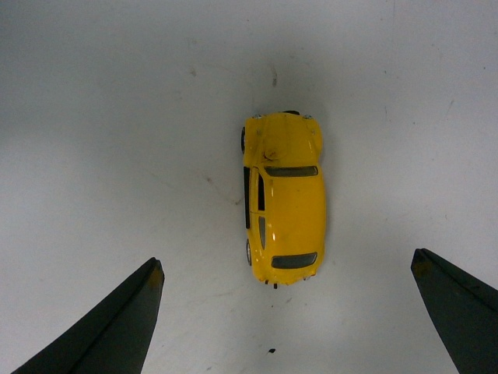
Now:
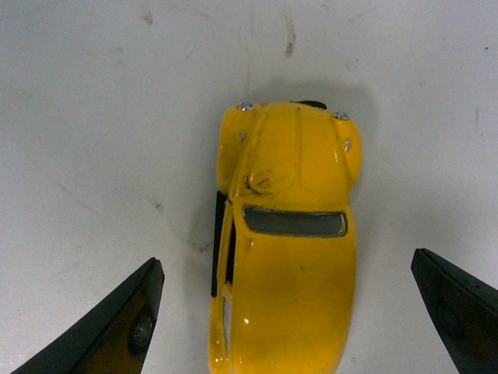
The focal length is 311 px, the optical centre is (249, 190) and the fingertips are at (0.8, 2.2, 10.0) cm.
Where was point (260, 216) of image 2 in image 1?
[273, 171]
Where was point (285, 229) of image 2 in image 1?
[287, 175]
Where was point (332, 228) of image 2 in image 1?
[310, 173]
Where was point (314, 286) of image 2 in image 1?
[306, 200]
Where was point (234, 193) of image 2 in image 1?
[257, 162]
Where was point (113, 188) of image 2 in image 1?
[182, 172]
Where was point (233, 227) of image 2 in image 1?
[260, 178]
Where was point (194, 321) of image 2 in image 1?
[237, 247]
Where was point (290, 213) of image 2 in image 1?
[288, 168]
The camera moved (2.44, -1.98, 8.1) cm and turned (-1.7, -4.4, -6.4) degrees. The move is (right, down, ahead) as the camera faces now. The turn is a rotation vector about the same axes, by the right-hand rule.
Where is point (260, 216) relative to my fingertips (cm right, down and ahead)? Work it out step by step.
Same point in image 1: (273, 171)
Lens distortion: small
Without the rotation = (273, 171) rotated by (1.7, 4.4, 6.4) degrees = (300, 166)
Parallax in y = 166 - 216 = -50 px
Pixels from centre = 166 - 190 = -24 px
Depth = (focal length × move down - pixels from centre × move ahead) / parallax = (311 × (-1.98) - (-24) × 8.1) / (-50) = (-615.78 - (-194.4)) / (-50) = -421.38 / (-50) = 8.4 cm
Right of the camera = (x - centre x) × depth / focal length = (260 - 249) × 8.4 / 311 = 0.3 cm
Down from the camera = (y - centre y) × depth / focal length = (216 - 190) × 8.4 / 311 = 0.7 cm
From the fingertips = (right, down, depth) - fingertips = (0.3, 0.7, 8.4) - (0.8, 2.2, 10.0) = (-0.5, -1.5, -1.6) cm
Is that point where the fingertips would close? no
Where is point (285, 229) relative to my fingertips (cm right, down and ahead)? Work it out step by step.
Same point in image 1: (287, 175)
Lens distortion: small
Without the rotation = (287, 175) rotated by (1.7, 4.4, 6.4) degrees = (314, 171)
Parallax in y = 171 - 229 = -58 px
Pixels from centre = 171 - 190 = -19 px
Depth = (focal length × move down - pixels from centre × move ahead) / parallax = (311 × (-1.98) - (-19) × 8.1) / (-58) = (-615.78 - (-153.9)) / (-58) = -461.88 / (-58) = 8.0 cm
Right of the camera = (x - centre x) × depth / focal length = (285 - 249) × 8.0 / 311 = 0.9 cm
Down from the camera = (y - centre y) × depth / focal length = (229 - 190) × 8.0 / 311 = 1.0 cm
From the fingertips = (right, down, depth) - fingertips = (0.9, 1.0, 8.0) - (0.8, 2.2, 10.0) = (0.1, -1.2, -2.0) cm
Is that point where the fingertips would close? no
